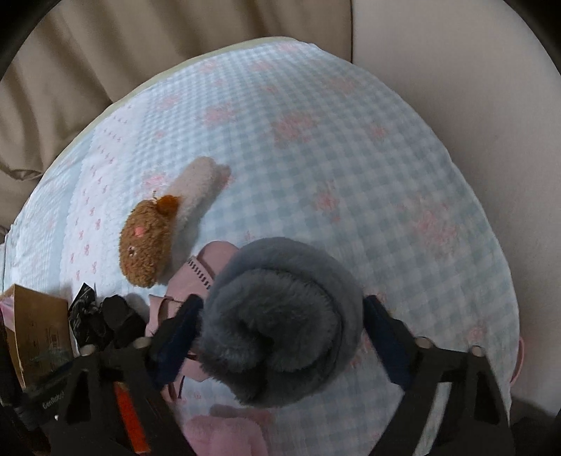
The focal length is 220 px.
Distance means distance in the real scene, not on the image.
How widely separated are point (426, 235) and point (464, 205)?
0.056 m

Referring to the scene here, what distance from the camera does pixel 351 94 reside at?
0.685ft

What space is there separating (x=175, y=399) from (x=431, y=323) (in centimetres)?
20.7

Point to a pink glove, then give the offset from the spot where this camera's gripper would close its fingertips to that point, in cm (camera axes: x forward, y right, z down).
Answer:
[210, 260], offset (2.6, -5.2, -2.1)

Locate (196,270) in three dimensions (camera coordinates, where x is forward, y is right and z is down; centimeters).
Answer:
(14.9, -6.1, 2.3)

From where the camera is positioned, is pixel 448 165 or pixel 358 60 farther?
pixel 358 60

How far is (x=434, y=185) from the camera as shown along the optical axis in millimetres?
149

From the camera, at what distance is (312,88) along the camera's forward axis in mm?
226

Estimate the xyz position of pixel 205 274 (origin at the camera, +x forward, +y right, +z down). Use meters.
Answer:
(0.146, -0.053, 0.025)

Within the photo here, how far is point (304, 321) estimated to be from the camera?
0.079 meters

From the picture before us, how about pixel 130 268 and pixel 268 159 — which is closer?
pixel 130 268

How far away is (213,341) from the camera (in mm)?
79

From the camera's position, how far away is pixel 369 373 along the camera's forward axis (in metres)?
0.115

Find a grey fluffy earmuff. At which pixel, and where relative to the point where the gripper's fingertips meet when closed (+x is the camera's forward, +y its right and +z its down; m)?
(281, 319), offset (-0.051, -0.001, -0.006)

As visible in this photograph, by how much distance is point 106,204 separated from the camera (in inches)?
8.65

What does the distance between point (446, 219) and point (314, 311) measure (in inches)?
5.64

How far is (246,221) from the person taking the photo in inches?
6.72

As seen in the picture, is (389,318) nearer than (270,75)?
Yes

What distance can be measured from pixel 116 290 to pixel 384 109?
1.141 feet
